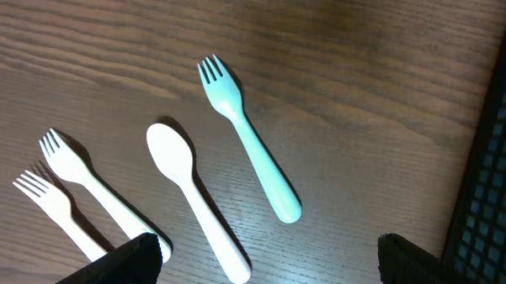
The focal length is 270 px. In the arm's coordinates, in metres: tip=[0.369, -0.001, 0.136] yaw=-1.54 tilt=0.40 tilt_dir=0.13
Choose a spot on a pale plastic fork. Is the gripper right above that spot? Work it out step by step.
Pale plastic fork: pixel (222, 91)
Where the gripper would land: (270, 180)
Gap right in the image: about -0.041 m
Gap up in the image: about 0.076 m
Image right, in the arm's axes = (cos(yaw), sin(yaw)) = (cos(-1.54), sin(-1.54)) = (0.031, -1.000)
Image up, in the arm's axes = (-sin(yaw), cos(yaw)) = (1.000, 0.031)
Move = gap right * image right + gap up * image up = -0.041 * (0.031, -1.000) + 0.076 * (1.000, 0.031) = (0.075, 0.043) m
New position = tip + move = (0.369, -0.001) + (0.075, 0.043) = (0.444, 0.042) m
Length of the move = sqrt(0.075^2 + 0.043^2) = 0.086 m
Lined up (within 0.02 m)? 0.086 >= 0.02, so no
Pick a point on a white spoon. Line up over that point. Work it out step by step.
White spoon: pixel (167, 145)
Where the gripper would land: (270, 180)
Gap right in the image: about -0.089 m
Gap up in the image: about 0.030 m
Image right, in the arm's axes = (cos(yaw), sin(yaw)) = (cos(-1.54), sin(-1.54)) = (0.031, -1.000)
Image up, in the arm's axes = (-sin(yaw), cos(yaw)) = (1.000, 0.031)
Move = gap right * image right + gap up * image up = -0.089 * (0.031, -1.000) + 0.030 * (1.000, 0.031) = (0.027, 0.090) m
New position = tip + move = (0.369, -0.001) + (0.027, 0.090) = (0.396, 0.089) m
Length of the move = sqrt(0.027^2 + 0.090^2) = 0.094 m
Lined up to begin with (within 0.02 m)? 0.094 >= 0.02, so no
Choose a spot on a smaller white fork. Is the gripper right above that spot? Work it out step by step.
Smaller white fork: pixel (45, 193)
Where the gripper would land: (270, 180)
Gap right in the image: about -0.209 m
Gap up in the image: about -0.016 m
Image right, in the arm's axes = (cos(yaw), sin(yaw)) = (cos(-1.54), sin(-1.54)) = (0.031, -1.000)
Image up, in the arm's axes = (-sin(yaw), cos(yaw)) = (1.000, 0.031)
Move = gap right * image right + gap up * image up = -0.209 * (0.031, -1.000) + (-0.016) * (1.000, 0.031) = (-0.022, 0.209) m
New position = tip + move = (0.369, -0.001) + (-0.022, 0.209) = (0.347, 0.208) m
Length of the move = sqrt((-0.022)^2 + 0.209^2) = 0.210 m
Lined up (within 0.02 m)? 0.210 >= 0.02, so no
